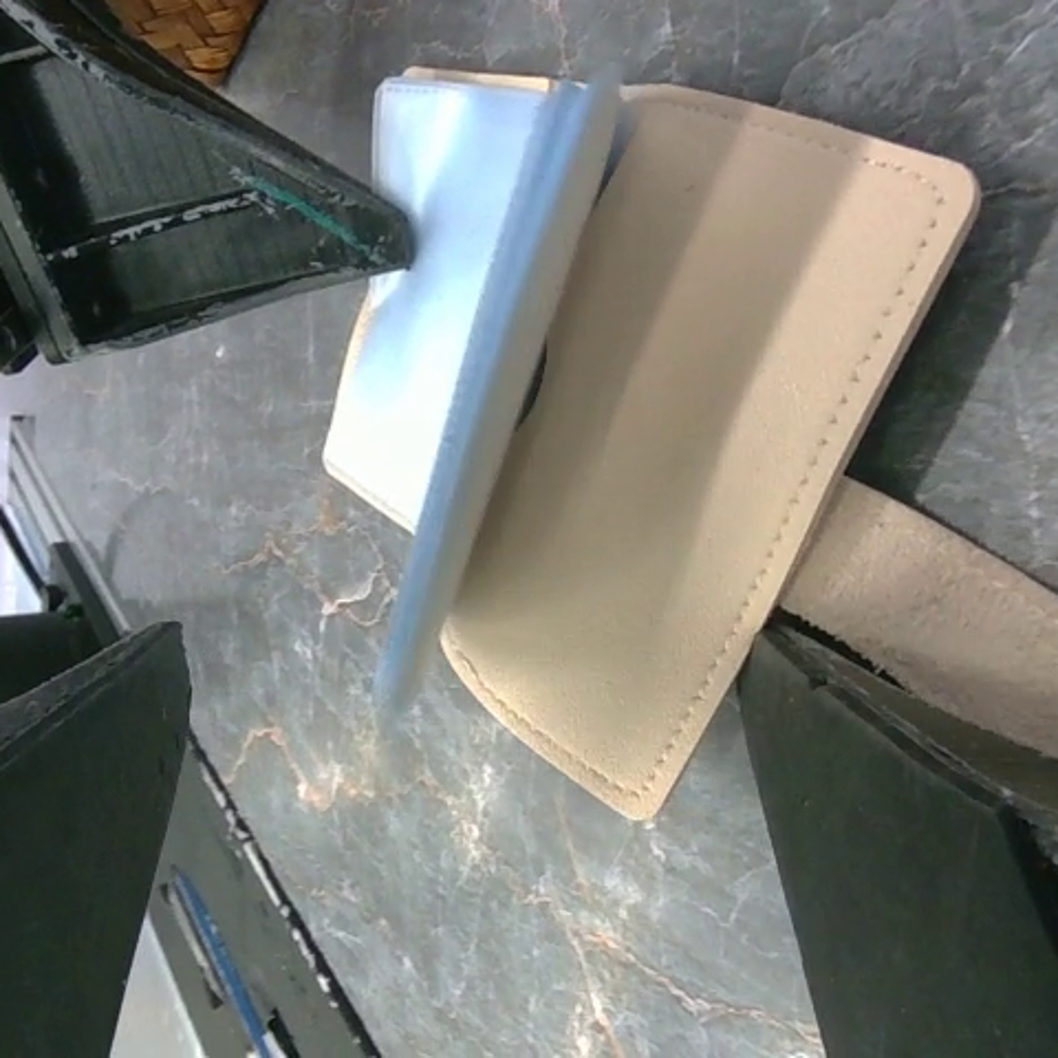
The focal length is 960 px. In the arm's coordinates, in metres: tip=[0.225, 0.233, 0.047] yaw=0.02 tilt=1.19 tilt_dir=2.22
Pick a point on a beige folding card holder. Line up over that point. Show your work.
Beige folding card holder: at (675, 516)
Going straight down, the gripper lands at: (571, 627)
Offset right in the picture ≈ 0.020 m
Offset up in the picture ≈ 0.020 m
Picture right, in the arm's axes = (cos(yaw), sin(yaw)) = (cos(0.02), sin(0.02)) = (1.000, 0.020)
Picture up, in the arm's axes = (-sin(yaw), cos(yaw)) = (-0.020, 1.000)
Move = offset right · picture right + offset up · picture up = 0.020 · (1.000, 0.020) + 0.020 · (-0.020, 1.000) = (0.020, 0.020) m
Goal = tip + move = (0.225, 0.233) + (0.020, 0.020) = (0.245, 0.253) m
Distance to move = √(0.020² + 0.020²) = 0.028 m
Lined up to begin with (within 0.02 m)? 0.028 ≥ 0.02, so no
